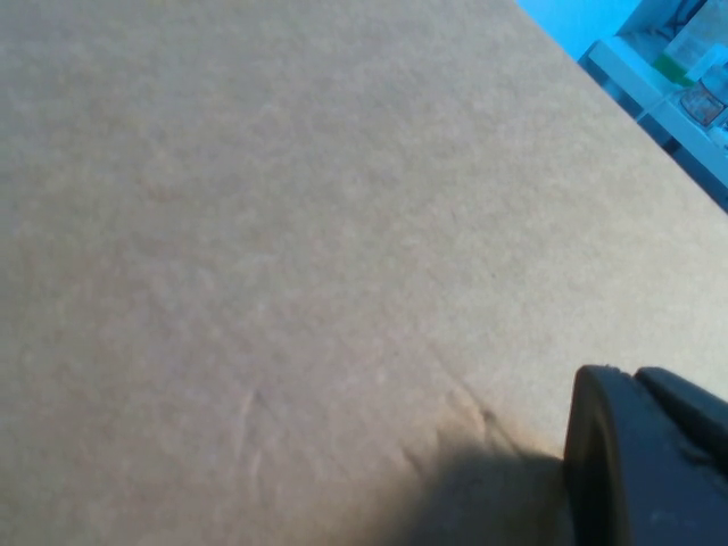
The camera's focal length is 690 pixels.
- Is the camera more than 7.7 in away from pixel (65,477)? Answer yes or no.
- no
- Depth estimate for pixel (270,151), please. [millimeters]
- It's about 137 mm away.
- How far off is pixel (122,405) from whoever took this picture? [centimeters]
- 9.7 cm or so.
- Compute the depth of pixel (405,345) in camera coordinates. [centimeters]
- It's roughly 12.3 cm from the lens.
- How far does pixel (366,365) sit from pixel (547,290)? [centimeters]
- Straight line: 5.0 cm.
